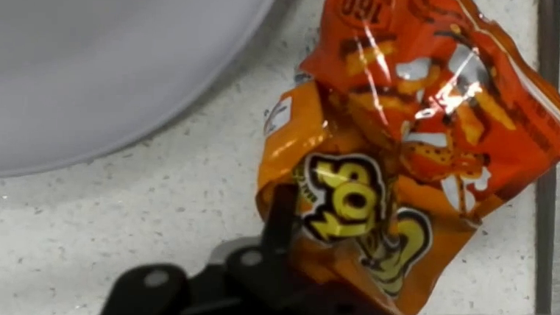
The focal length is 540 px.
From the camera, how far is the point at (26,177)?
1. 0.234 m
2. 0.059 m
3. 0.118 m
1.
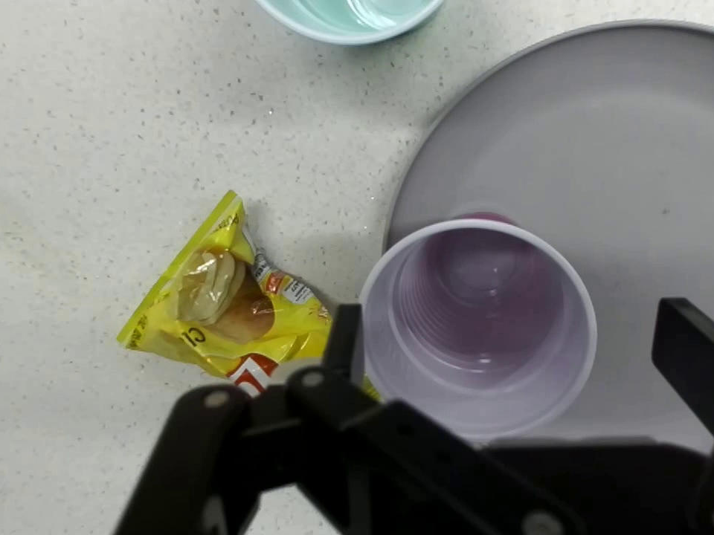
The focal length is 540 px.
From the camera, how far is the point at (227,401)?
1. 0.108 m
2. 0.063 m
1.
